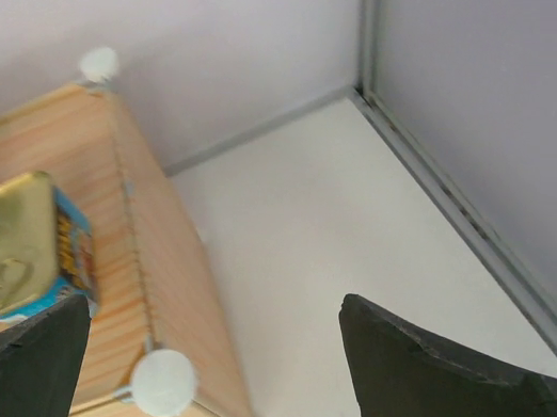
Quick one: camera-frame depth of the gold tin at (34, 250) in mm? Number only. 240
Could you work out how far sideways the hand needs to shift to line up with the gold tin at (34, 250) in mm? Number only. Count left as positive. +104
